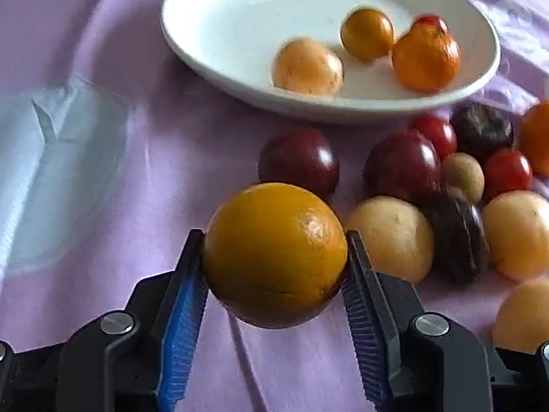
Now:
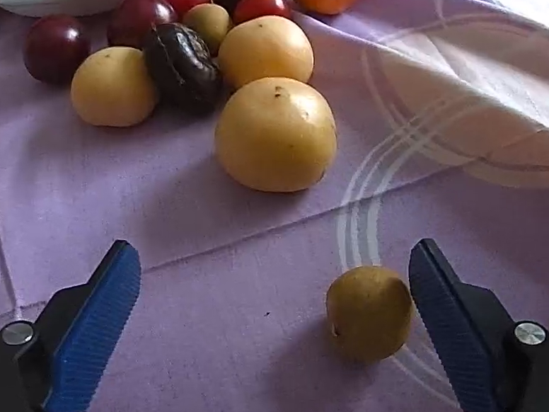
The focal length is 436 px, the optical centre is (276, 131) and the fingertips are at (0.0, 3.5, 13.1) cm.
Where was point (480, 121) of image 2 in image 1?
out of view
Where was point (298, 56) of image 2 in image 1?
out of view
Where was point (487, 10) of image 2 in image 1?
out of view
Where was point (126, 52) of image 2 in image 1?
[412, 215]
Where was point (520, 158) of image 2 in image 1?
out of view
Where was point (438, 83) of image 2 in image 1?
out of view
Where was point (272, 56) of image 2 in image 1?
[541, 246]
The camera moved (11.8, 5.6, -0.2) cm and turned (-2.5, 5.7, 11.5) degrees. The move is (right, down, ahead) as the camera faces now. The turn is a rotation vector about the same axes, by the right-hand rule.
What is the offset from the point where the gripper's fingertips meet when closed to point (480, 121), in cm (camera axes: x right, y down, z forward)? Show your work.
Match in image 1: out of view, so can't triangulate
Depth ≈ 17.3 cm
Right of the camera ≈ 8.8 cm
Down from the camera ≈ -0.4 cm
From the fingertips = (right, down, depth) − fingertips = (8.8, -0.4, 17.3) − (0.0, 3.5, 13.1) = (8.8, -3.9, 4.2) cm
Between the fingers? no
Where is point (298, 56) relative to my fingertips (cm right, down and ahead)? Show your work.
Match in image 1: out of view, so can't triangulate
Depth ≈ 19.6 cm
Right of the camera = (x − centre x) × depth ÷ focal length = (298 − 276) × 19.6 ÷ 436 = 1.0 cm
Down from the camera = (y − centre y) × depth ÷ focal length = (56 − 131) × 19.6 ÷ 436 = -3.4 cm
From the fingertips = (right, down, depth) − fingertips = (1.0, -3.4, 19.6) − (0.0, 3.5, 13.1) = (1.0, -6.9, 6.5) cm
Between the fingers? no
